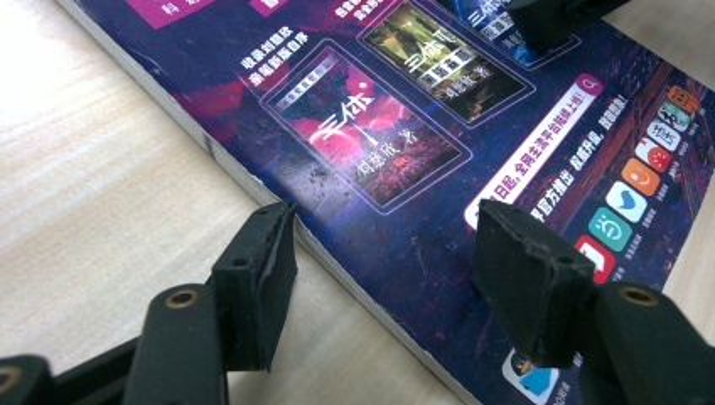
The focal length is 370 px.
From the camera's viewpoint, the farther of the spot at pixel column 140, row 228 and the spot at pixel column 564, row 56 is the spot at pixel column 564, row 56.
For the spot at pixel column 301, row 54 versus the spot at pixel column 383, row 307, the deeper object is the spot at pixel column 301, row 54.
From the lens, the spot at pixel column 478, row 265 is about 9 cm away.
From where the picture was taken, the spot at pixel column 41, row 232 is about 10 cm away.
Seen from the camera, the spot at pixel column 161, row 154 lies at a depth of 12 cm.
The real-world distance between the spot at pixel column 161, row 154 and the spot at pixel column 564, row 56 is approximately 16 cm.
